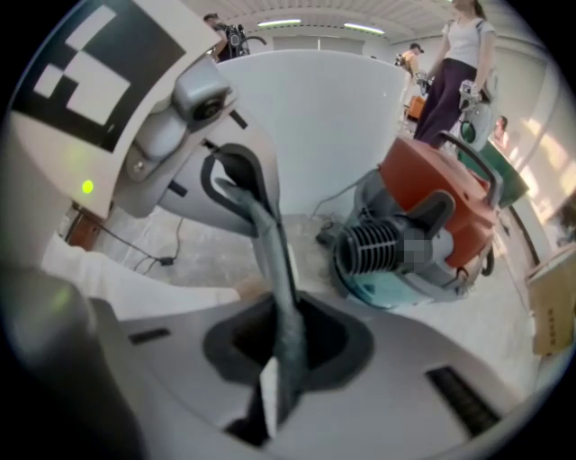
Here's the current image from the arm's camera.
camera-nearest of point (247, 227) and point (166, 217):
point (247, 227)
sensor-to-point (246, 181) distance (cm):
12.4
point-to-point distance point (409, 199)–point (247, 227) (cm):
18.7
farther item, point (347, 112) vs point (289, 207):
point (289, 207)
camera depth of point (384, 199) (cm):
17.2
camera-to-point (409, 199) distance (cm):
13.2
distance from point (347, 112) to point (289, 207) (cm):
41.5
